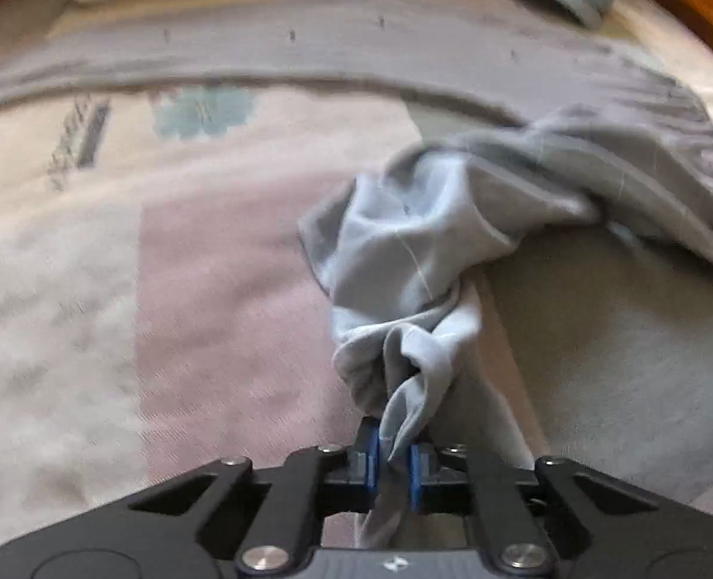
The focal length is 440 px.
3D distance between point (483, 173) and point (313, 394): 12 cm
which farther point (284, 156) or the grey trousers at pixel (518, 209): Point (284, 156)
point (483, 173)-point (193, 148) closer to camera: Point (483, 173)
point (313, 394) depth (from camera): 17 cm
more remote of point (441, 298) and point (258, 58): Point (258, 58)
point (422, 181) distance to camera: 20 cm
